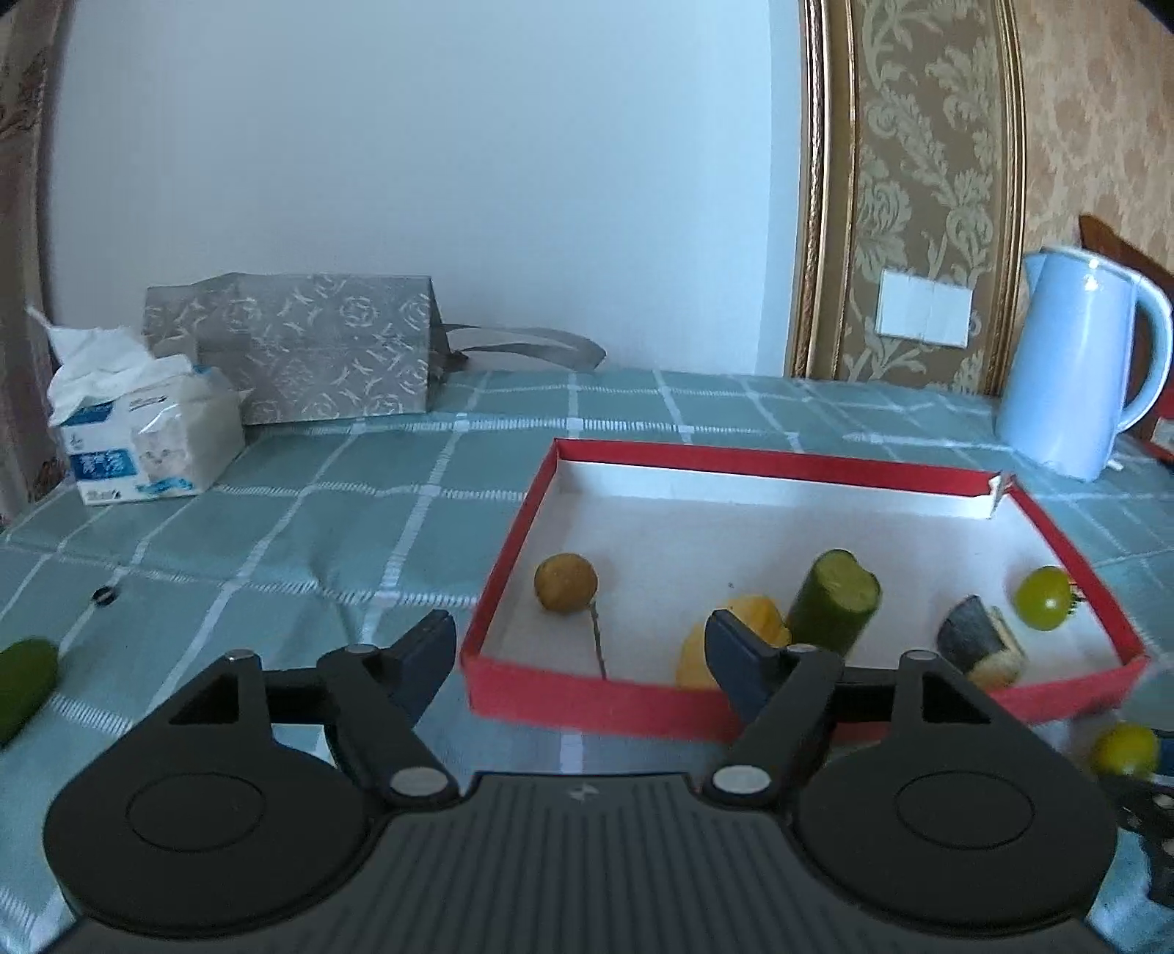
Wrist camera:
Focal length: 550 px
Question: After a quarter turn counterclockwise, is the tissue pack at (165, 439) above or below the brown round fruit at (564, 577)?
A) above B) below
Answer: B

Question: Suppose I flip the picture like a mirror. Where does the tissue pack land relative to the brown round fruit at (564, 577): left or right?
A) left B) right
Answer: B

Question: Suppose two grippers wait at opposite side edges of the image. Which one, left or right, has the longer reach to the grey paper bag at (315, 346)?
A) right B) left
Answer: A

Question: In a 1x2 grid whose cells are indexed by decreasing x, which cell contains the grey paper bag at (315, 346), column 1 or column 0?
A) column 0 B) column 1
Answer: B

